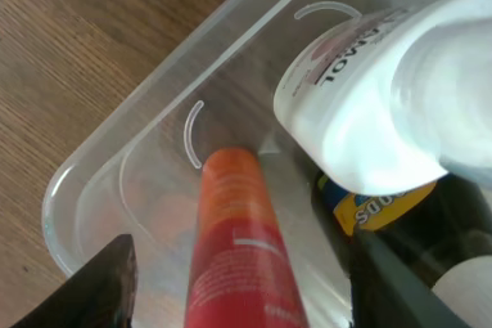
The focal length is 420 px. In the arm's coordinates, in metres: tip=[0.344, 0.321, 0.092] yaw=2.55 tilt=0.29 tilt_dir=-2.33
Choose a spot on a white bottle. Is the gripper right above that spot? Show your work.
White bottle: at (383, 94)
Going straight down, the gripper lands at: (217, 160)
Error right in the picture ≈ 0.035 m
Error up in the picture ≈ 0.038 m
Picture right, in the arm's axes = (cos(yaw), sin(yaw)) = (cos(2.55), sin(2.55)) = (-0.830, 0.558)
Picture up, in the arm's axes = (-sin(yaw), cos(yaw)) = (-0.558, -0.830)
Move = error right * picture right + error up * picture up = 0.035 * (-0.830, 0.558) + 0.038 * (-0.558, -0.830) = (-0.050, -0.012) m
New position = tip + move = (0.344, 0.321) + (-0.050, -0.012) = (0.294, 0.309) m
Distance to move = sqrt((-0.050)^2 + (-0.012)^2) = 0.051 m
Lined up (within 0.02 m)? 0.051 >= 0.02, so no
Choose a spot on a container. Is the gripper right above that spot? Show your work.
Container: at (70, 211)
Going straight down, the gripper lands at: (217, 160)
Error right in the picture ≈ -0.035 m
Error up in the picture ≈ 0.010 m (measured parallel to the ground, though from here the point appears below the landing spot)
Picture right, in the arm's axes = (cos(yaw), sin(yaw)) = (cos(2.55), sin(2.55)) = (-0.830, 0.558)
Picture up, in the arm's axes = (-sin(yaw), cos(yaw)) = (-0.558, -0.830)
Move = error right * picture right + error up * picture up = -0.035 * (-0.830, 0.558) + 0.010 * (-0.558, -0.830) = (0.023, -0.028) m
New position = tip + move = (0.344, 0.321) + (0.023, -0.028) = (0.367, 0.293) m
Distance to move = sqrt(0.023^2 + (-0.028)^2) = 0.036 m
Lined up (within 0.02 m)? 0.036 >= 0.02, so no
